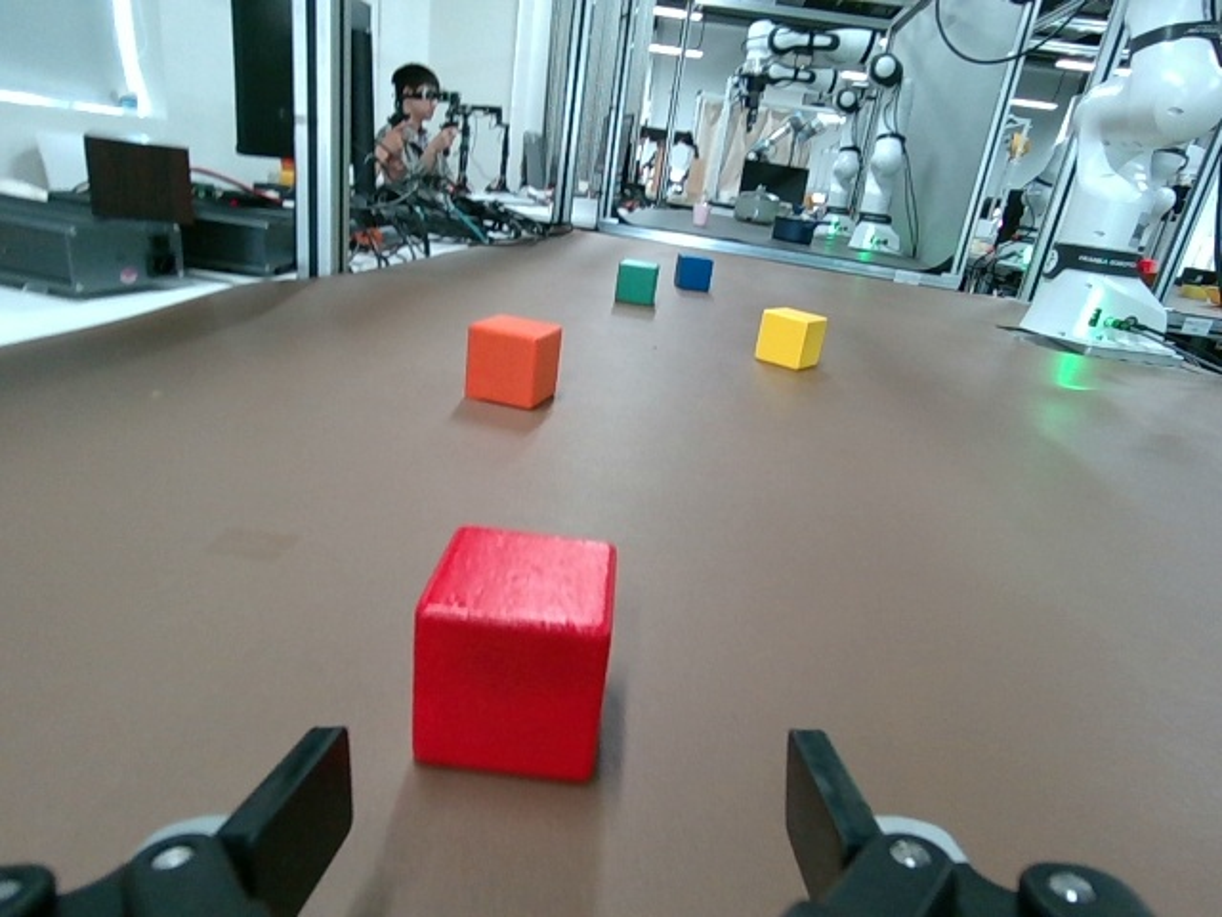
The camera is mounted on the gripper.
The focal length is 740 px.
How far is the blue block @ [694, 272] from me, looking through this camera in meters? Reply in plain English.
The estimated depth of the blue block @ [694, 272] from the camera is 1.174 m.

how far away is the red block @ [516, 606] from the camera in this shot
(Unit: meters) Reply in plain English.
Relative to the camera, the red block @ [516, 606] sits at a depth of 0.187 m.

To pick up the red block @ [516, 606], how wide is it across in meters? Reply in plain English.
The red block @ [516, 606] is roughly 0.048 m across.

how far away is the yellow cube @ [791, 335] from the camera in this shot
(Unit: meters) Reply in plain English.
From the lens, the yellow cube @ [791, 335] is about 0.718 m away.

